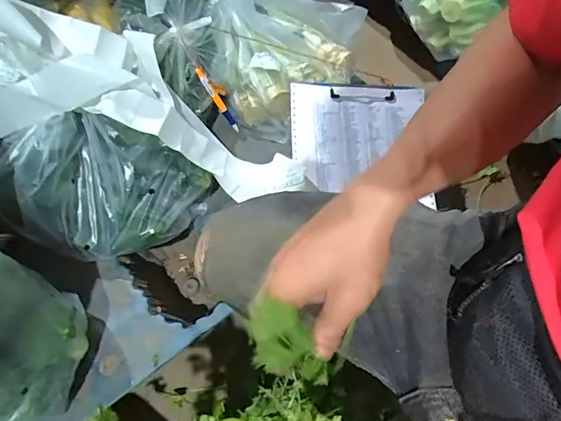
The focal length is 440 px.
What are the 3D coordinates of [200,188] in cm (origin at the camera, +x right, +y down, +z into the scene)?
(-12.6, -3.5, 68.9)

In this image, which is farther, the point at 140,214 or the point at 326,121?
the point at 326,121

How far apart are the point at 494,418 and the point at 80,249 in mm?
597

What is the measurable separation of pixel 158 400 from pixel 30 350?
0.261 meters

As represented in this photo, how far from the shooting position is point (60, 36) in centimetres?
68.7

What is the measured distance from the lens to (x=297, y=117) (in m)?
0.737

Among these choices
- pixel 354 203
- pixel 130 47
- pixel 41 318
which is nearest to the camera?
pixel 354 203

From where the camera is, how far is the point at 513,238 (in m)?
0.435

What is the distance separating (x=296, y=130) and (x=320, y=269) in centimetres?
44.8

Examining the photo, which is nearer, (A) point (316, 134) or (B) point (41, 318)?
(B) point (41, 318)

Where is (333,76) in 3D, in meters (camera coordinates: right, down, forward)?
(0.098, -0.247, 0.809)

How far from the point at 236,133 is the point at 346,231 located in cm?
53.6

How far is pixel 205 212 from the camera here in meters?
0.740

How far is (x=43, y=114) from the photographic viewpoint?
0.637 metres

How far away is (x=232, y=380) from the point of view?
2.440ft

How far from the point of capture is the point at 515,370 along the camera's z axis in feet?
1.174

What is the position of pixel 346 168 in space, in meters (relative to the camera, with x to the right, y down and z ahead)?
(0.108, -0.068, 0.718)

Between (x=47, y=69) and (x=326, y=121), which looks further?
(x=326, y=121)

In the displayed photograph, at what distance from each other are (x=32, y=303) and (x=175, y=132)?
307 mm

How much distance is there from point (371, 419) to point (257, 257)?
0.392 meters

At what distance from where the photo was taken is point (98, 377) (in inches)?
24.34

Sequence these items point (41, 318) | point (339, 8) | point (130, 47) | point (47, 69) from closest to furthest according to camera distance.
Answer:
1. point (41, 318)
2. point (47, 69)
3. point (130, 47)
4. point (339, 8)

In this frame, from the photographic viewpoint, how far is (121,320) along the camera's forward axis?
66.3 centimetres
